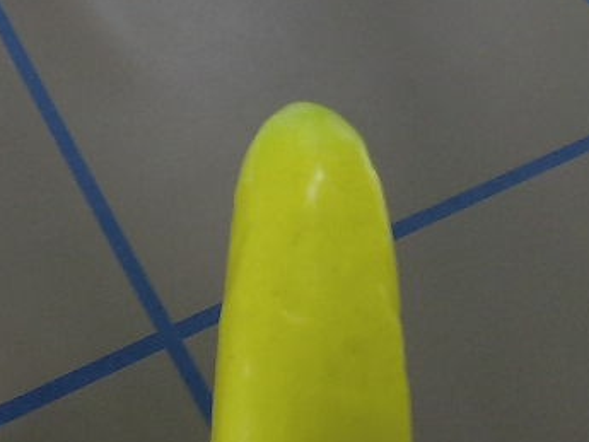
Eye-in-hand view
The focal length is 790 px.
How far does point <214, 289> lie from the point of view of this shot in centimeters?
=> Approximately 42.8 cm
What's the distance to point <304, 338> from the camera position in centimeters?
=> Approximately 13.3 cm
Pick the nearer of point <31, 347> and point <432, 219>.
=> Point <31, 347>
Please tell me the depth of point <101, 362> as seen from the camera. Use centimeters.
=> Approximately 40.1 cm
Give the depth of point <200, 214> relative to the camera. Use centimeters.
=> Approximately 44.7 cm
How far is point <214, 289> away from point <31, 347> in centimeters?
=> Approximately 10.1 cm
